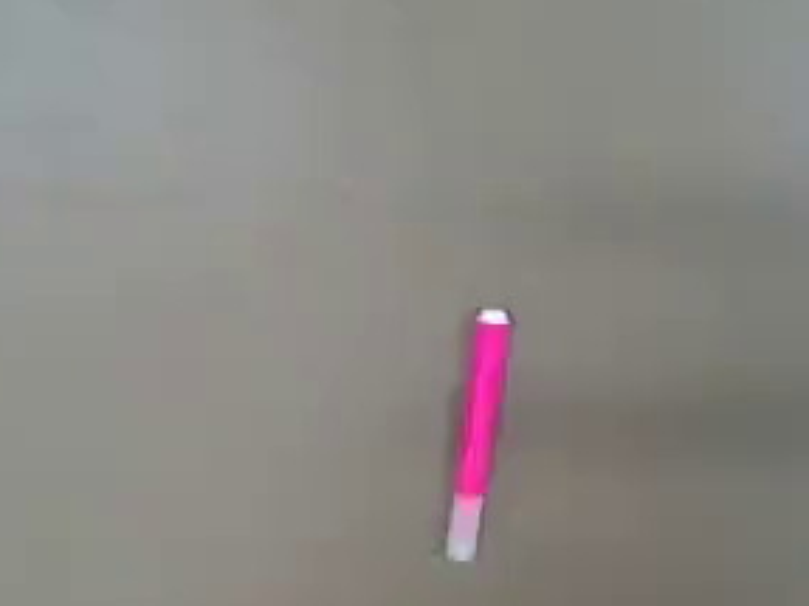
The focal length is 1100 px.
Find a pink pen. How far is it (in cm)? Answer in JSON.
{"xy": [480, 432], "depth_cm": 56.5}
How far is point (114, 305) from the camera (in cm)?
55.7
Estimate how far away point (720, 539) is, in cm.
58.8
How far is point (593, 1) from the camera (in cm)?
52.0
